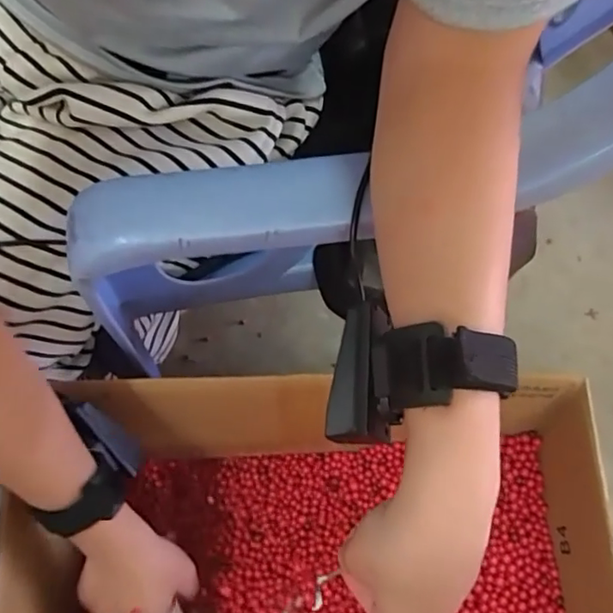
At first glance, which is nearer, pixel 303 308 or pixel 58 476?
pixel 58 476

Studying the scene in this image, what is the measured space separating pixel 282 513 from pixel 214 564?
3.08 inches

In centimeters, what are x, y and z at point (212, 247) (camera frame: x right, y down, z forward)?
(-4.9, -3.0, 29.6)

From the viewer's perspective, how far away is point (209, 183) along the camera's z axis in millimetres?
290

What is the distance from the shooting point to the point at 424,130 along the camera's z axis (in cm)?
24.8

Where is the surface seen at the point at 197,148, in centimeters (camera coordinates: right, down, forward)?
(-7.6, -10.8, 40.0)

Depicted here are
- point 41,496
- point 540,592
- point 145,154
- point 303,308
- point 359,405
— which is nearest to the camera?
point 359,405

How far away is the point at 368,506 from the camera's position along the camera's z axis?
0.495 metres

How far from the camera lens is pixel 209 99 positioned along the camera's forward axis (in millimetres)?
395

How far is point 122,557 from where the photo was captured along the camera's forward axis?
39.2 centimetres

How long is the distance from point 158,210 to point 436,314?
149 mm

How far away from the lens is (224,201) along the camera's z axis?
289 mm

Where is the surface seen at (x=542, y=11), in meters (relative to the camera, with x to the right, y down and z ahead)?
(0.089, -0.110, 0.224)

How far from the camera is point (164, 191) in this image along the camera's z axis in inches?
11.36

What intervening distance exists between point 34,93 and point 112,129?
5.4cm

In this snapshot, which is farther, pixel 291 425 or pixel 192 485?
pixel 192 485

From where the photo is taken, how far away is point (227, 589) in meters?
0.484

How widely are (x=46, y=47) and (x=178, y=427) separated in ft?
0.954

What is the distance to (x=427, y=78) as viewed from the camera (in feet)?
0.806

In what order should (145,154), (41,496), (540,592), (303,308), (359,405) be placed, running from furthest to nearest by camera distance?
(303,308), (540,592), (145,154), (41,496), (359,405)

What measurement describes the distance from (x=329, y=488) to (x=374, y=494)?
1.70 inches

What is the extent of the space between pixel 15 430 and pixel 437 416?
0.241 m

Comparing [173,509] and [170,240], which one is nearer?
[170,240]
